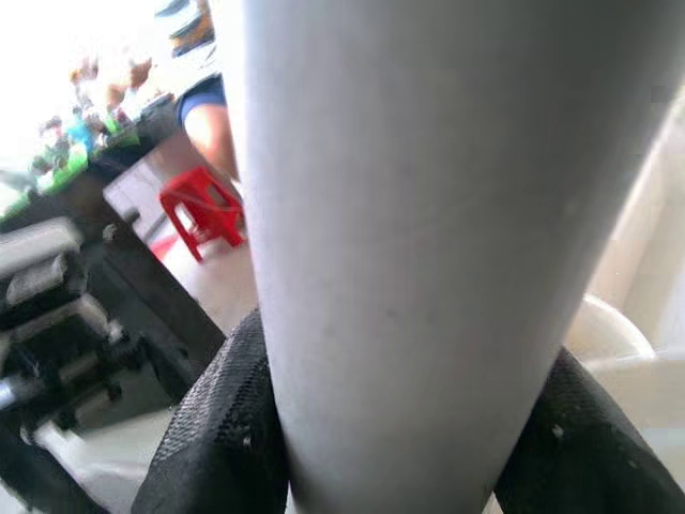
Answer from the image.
Let me know whether the leg at (429, 235) is farther from the camera than 7.4 cm.
Options: Yes | No
No
Compare the depth of the point at (572, 63) and the point at (454, 490). Which is farther?
Options: the point at (454, 490) | the point at (572, 63)
the point at (454, 490)
Compare the depth of the point at (408, 434) and the point at (52, 386); which is closer to the camera?
Options: the point at (408, 434) | the point at (52, 386)
the point at (408, 434)
